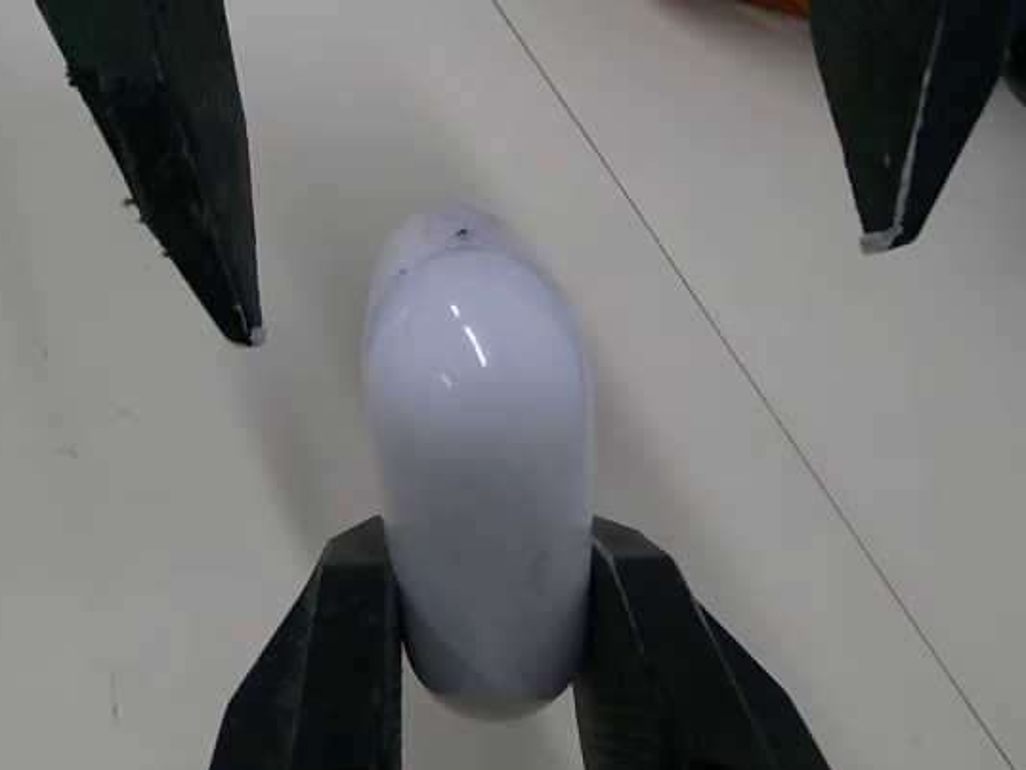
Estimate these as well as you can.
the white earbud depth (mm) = 66
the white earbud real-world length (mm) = 55
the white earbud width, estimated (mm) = 20
